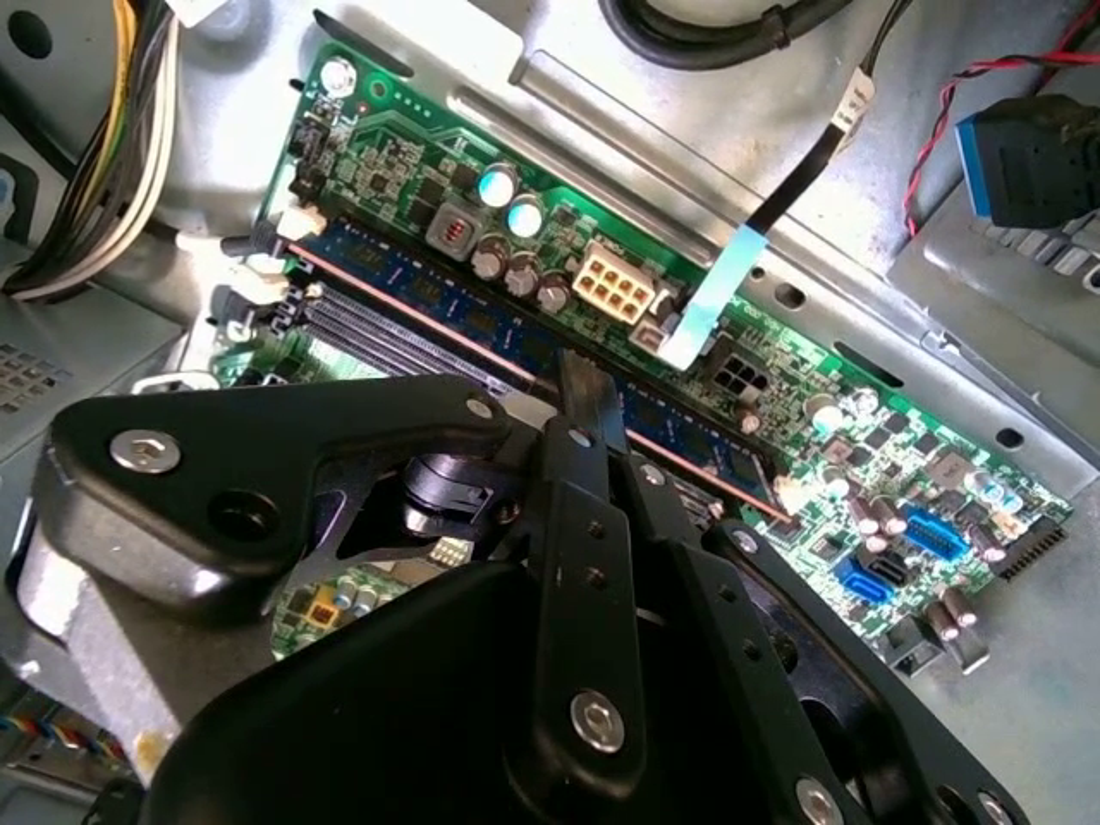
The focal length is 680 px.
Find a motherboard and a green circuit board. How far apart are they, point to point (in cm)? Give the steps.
Motherboard: pixel (444, 256), depth ~ 16.8 cm
Green circuit board: pixel (375, 153), depth ~ 16.2 cm
Gap across the image ~ 2.8 cm
Depth gap = 16.8 - 16.2 = 0.6 cm
Total distance = sqrt(gap across the image**2 + depth gap**2) = sqrt(2.8**2 + 0.6**2) = 2.9 cm
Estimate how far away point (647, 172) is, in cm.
17.1
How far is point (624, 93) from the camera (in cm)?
16.6
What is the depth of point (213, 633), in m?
0.067
